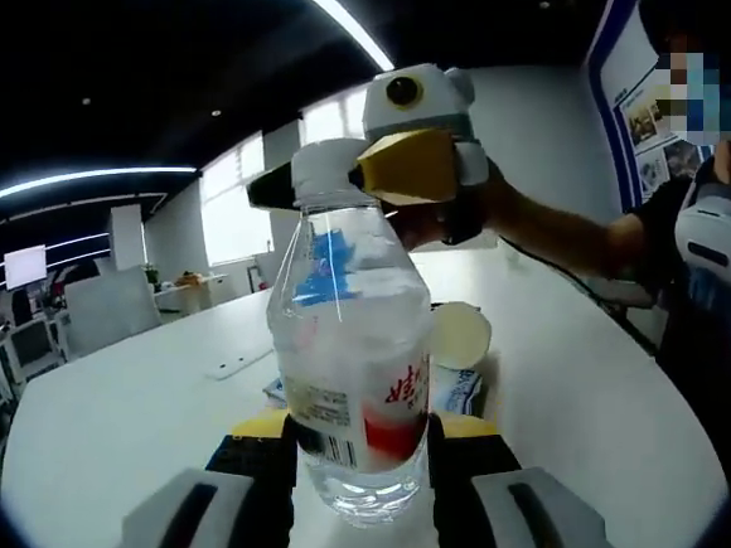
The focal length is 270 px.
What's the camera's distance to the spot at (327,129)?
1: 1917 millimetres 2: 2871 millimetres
2: 2871 millimetres
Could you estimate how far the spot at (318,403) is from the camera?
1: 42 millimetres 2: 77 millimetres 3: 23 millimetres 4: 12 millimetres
2: 77 millimetres
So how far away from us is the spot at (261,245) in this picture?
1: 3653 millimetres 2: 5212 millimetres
1: 3653 millimetres
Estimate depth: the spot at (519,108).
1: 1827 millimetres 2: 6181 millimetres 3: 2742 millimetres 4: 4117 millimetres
1: 1827 millimetres
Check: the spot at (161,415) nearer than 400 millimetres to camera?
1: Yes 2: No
1: Yes
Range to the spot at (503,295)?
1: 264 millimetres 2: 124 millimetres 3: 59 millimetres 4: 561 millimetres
4: 561 millimetres
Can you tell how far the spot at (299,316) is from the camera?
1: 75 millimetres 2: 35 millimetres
1: 75 millimetres
